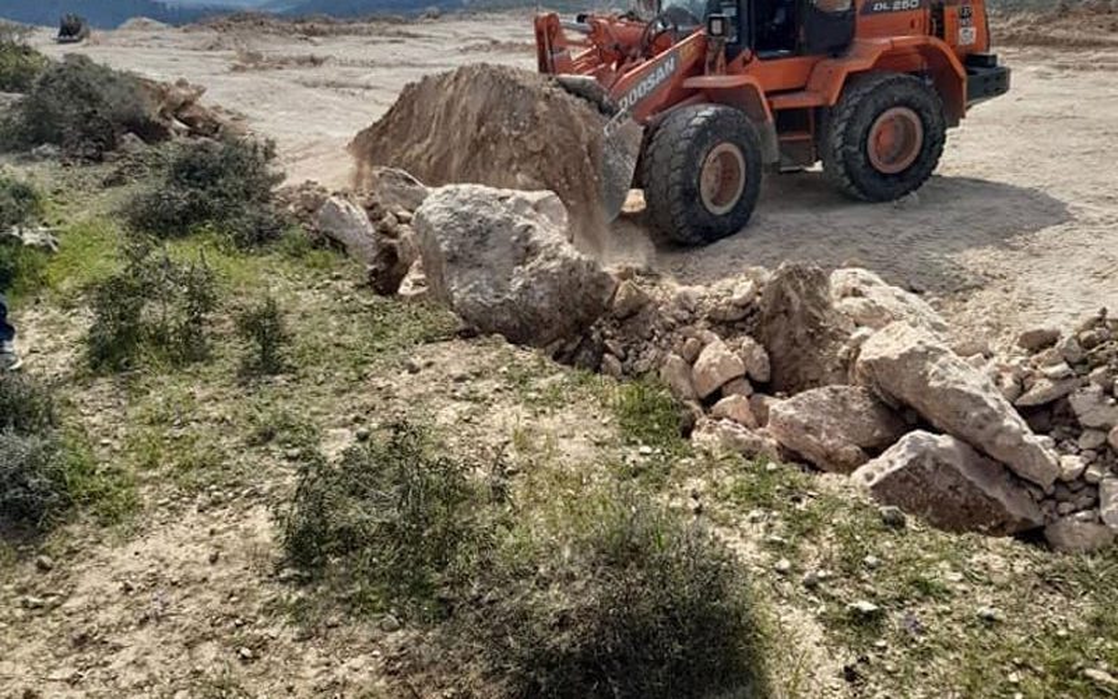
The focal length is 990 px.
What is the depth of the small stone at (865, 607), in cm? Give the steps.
Endpoints: (846, 607), (879, 607)
True size ~ 11.7 cm
Size in pixels = 879 - 846 = 33 px
Distance = focal length * true size / size in pixels = 990 * 11.7 / 33 = 351.0 cm
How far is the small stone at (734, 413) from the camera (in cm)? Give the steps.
Endpoints: (710, 408), (757, 421)
True size ~ 25.6 cm
Size in pixels = sqrt((757 - 710)**2 + (421 - 408)**2) = 49 px
Distance = focal length * true size / size in pixels = 990 * 25.6 / 49 = 517.2 cm
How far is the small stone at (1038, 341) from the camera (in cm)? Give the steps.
Endpoints: (1016, 343), (1061, 335)
True size ~ 26.7 cm
Size in pixels = sqrt((1061 - 1016)**2 + (343 - 335)**2) = 46 px
Distance = focal length * true size / size in pixels = 990 * 26.7 / 46 = 574.6 cm
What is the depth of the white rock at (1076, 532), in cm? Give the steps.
Endpoints: (1048, 545), (1114, 530)
True size ~ 29.2 cm
Size in pixels = sqrt((1114 - 1048)**2 + (545 - 530)**2) = 68 px
Distance = focal length * true size / size in pixels = 990 * 29.2 / 68 = 425.1 cm
